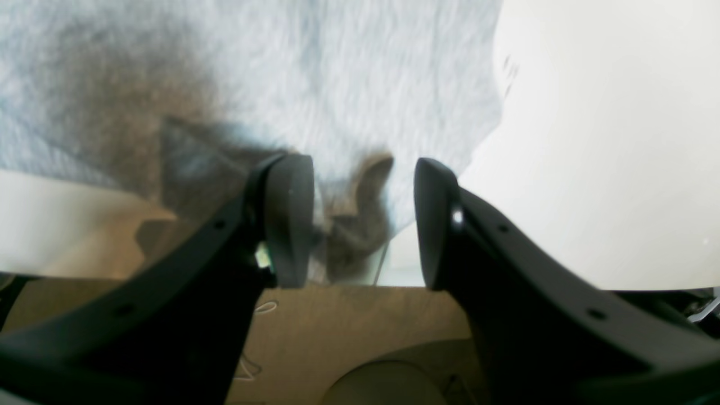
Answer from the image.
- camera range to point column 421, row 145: 13 cm.
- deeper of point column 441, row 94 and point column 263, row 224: Point column 441, row 94.
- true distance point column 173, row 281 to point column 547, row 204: 18 cm.
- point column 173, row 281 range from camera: 6 cm.
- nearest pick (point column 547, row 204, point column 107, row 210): Point column 107, row 210.
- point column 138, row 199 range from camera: 12 cm.
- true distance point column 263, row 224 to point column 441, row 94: 9 cm.
